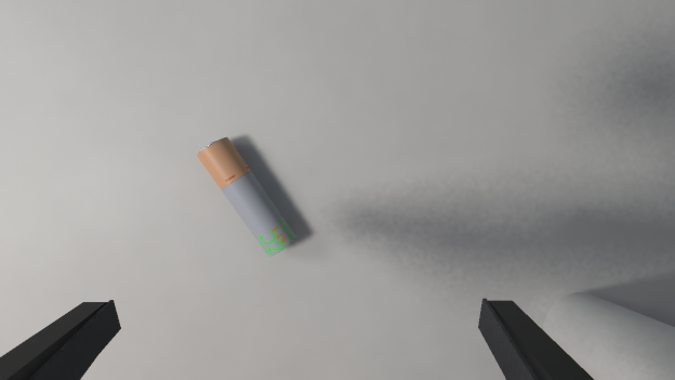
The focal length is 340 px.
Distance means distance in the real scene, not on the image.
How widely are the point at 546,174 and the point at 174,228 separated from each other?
0.734 feet

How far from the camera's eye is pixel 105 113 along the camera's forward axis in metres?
0.176

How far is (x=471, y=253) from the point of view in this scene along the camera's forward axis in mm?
209

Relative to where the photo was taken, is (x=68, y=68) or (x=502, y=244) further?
(x=502, y=244)

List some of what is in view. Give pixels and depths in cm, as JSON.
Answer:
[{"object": "battery", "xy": [247, 195], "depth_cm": 17.2}]

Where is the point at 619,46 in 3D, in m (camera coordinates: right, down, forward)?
(0.171, -0.088, 0.203)

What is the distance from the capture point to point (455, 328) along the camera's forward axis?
0.702 feet

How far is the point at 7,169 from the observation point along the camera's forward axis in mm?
174

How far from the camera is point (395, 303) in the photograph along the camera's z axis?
8.16 inches

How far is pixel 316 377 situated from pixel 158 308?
0.336ft

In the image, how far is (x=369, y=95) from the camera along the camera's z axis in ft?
0.623

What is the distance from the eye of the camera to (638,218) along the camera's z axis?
0.718 ft

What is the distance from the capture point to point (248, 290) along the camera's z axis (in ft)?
0.644

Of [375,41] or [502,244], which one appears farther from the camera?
[502,244]

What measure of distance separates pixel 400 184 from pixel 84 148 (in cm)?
17.2

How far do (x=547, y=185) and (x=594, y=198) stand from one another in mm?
34

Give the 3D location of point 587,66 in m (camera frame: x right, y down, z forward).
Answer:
(0.152, -0.075, 0.202)
